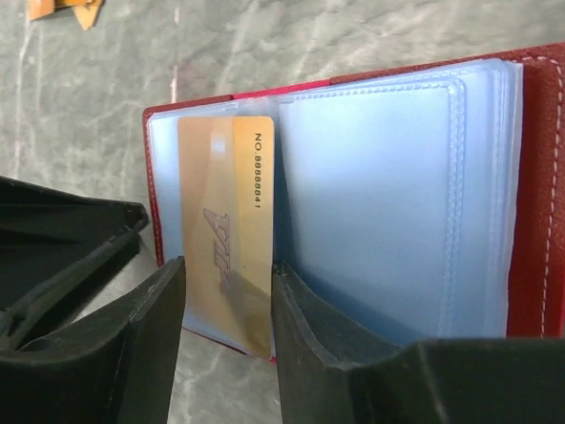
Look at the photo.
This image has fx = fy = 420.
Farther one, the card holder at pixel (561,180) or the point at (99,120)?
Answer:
the point at (99,120)
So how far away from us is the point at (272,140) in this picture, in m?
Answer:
0.119 metres
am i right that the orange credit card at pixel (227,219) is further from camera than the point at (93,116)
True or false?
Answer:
false
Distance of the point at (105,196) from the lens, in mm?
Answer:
226 millimetres
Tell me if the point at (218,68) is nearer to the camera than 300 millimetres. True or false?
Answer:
true
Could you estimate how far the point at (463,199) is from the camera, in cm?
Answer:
9.5 centimetres
